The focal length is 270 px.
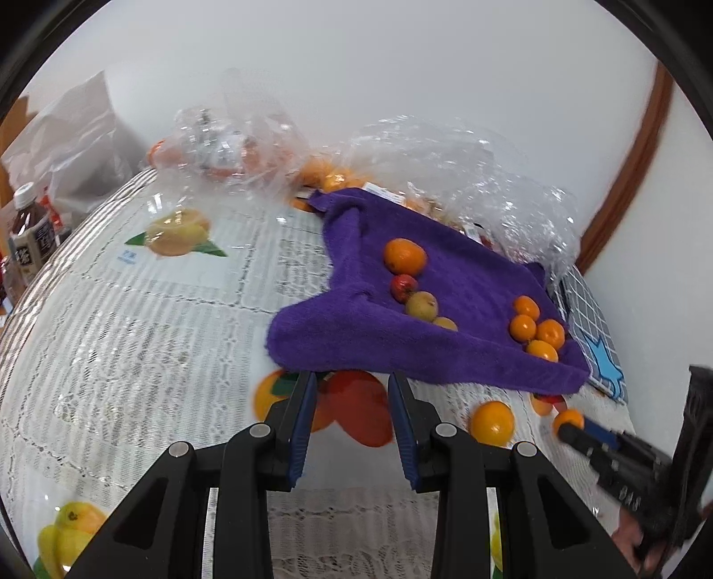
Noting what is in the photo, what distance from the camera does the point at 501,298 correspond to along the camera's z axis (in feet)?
1.10

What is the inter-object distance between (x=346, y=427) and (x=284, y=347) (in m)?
0.06

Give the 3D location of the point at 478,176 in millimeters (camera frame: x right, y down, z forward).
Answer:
(216, -225, 393)

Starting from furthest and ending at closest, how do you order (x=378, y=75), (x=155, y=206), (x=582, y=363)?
(x=378, y=75)
(x=582, y=363)
(x=155, y=206)

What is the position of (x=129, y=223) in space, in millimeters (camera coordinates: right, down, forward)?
(-195, -74, 172)

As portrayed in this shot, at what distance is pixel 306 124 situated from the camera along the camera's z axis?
14.04 inches

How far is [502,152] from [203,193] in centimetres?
51.6

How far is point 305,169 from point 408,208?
150 mm

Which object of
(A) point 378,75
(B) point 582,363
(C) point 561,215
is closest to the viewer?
(B) point 582,363

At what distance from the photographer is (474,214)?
38.7cm

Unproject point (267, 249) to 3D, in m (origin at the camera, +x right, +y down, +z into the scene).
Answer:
(-0.071, -0.049, 0.220)

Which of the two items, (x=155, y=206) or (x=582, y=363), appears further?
(x=582, y=363)

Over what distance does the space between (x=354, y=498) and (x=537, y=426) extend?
0.19m

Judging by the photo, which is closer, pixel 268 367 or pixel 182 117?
pixel 268 367

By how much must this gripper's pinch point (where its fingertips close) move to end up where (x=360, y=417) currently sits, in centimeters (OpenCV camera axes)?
(0.5, 2.7, 1.8)

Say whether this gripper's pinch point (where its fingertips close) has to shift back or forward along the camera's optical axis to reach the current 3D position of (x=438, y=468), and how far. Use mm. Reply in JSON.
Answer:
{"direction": "back", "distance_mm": 64}

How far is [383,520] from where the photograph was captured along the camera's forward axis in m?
0.11

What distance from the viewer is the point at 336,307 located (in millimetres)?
153

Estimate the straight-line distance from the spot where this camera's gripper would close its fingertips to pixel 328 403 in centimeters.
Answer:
2.8

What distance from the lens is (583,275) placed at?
587mm

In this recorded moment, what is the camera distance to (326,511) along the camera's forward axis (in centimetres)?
10.3

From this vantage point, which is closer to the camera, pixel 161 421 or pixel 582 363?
pixel 161 421

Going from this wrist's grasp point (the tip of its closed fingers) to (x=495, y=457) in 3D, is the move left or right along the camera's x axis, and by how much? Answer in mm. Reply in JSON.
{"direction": "right", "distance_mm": 45}

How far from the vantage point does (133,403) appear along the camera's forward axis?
3.85 inches

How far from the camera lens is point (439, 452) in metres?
0.07

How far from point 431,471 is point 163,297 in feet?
0.57

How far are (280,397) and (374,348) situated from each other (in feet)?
0.21
